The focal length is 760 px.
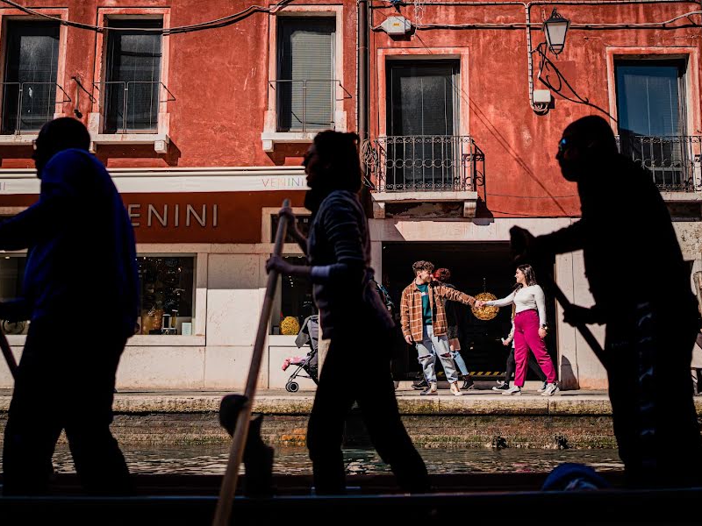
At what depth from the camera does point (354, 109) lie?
13153mm

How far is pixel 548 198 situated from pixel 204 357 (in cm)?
641

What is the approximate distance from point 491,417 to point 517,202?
5293 millimetres

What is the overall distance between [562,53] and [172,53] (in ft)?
22.2

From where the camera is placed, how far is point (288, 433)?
28.6 ft

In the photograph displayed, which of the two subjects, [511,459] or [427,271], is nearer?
[511,459]

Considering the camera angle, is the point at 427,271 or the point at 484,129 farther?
the point at 484,129

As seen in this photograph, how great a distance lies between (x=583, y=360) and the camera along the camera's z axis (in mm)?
12542

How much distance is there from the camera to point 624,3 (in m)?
13.3

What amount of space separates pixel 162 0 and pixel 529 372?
9.65 meters

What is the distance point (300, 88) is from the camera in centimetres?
1334

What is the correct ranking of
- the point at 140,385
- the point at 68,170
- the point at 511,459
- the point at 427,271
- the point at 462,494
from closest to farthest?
1. the point at 462,494
2. the point at 68,170
3. the point at 511,459
4. the point at 427,271
5. the point at 140,385

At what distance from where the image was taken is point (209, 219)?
12875 mm

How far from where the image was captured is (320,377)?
3.03 metres

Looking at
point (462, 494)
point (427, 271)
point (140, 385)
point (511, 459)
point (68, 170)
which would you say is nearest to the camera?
point (462, 494)

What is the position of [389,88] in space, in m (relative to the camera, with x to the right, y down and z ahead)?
(0.67, -3.10, 13.54)

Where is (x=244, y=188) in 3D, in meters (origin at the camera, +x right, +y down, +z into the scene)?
(-1.65, -1.15, 11.77)

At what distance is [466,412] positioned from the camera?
28.8ft

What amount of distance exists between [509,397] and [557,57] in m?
6.86

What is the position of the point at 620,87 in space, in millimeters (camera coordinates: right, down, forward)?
(4723, -3081, 13476)

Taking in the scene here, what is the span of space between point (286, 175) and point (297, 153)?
1251mm

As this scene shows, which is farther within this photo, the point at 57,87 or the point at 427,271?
the point at 57,87

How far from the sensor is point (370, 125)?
1314 centimetres
